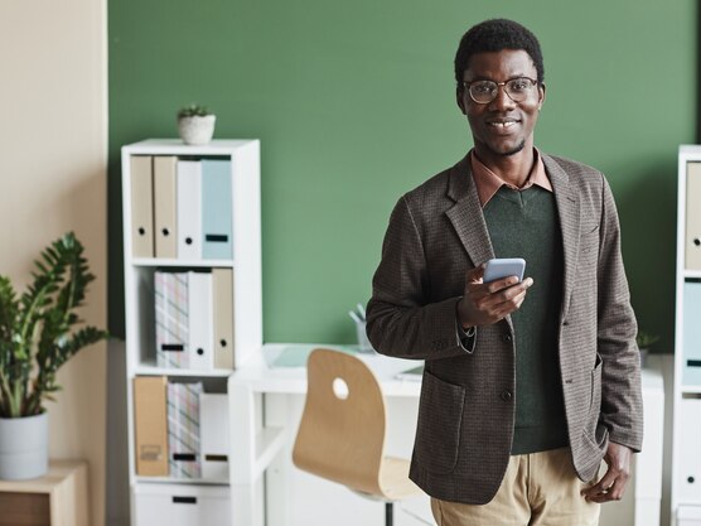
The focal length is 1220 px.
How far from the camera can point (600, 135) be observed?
3.94 meters

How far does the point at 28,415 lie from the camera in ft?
13.3

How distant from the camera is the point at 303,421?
354 cm

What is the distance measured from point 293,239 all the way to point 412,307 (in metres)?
2.14

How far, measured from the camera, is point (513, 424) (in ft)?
6.40

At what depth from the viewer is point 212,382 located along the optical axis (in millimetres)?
4231

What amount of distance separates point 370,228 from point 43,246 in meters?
1.14

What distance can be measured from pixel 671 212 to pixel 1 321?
219cm

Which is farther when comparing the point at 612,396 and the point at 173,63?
the point at 173,63

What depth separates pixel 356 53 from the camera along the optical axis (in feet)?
13.2

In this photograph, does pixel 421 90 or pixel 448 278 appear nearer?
pixel 448 278

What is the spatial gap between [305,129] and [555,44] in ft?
2.84

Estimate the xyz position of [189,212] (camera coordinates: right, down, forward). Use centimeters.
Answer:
(-51, -16, 386)

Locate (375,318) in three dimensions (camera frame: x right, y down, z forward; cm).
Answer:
(4, 9, 206)

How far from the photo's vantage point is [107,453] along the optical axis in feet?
14.2

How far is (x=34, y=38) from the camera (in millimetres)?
4170

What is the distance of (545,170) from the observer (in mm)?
2054

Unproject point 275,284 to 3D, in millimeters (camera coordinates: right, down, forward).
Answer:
(-256, 73, 4172)

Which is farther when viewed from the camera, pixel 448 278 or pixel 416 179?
pixel 416 179

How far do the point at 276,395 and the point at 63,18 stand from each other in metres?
1.47

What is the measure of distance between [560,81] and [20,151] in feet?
6.06
